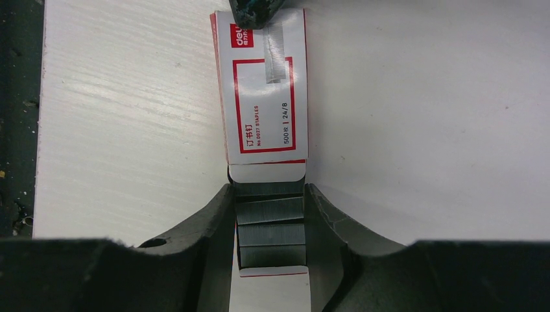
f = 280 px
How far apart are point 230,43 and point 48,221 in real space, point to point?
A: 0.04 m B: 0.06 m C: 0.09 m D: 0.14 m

D: 0.14 m

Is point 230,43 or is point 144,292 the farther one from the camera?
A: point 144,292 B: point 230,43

B: point 230,43

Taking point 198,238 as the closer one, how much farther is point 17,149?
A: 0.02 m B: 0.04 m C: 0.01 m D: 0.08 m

D: 0.08 m

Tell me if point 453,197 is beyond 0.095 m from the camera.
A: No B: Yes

B: Yes

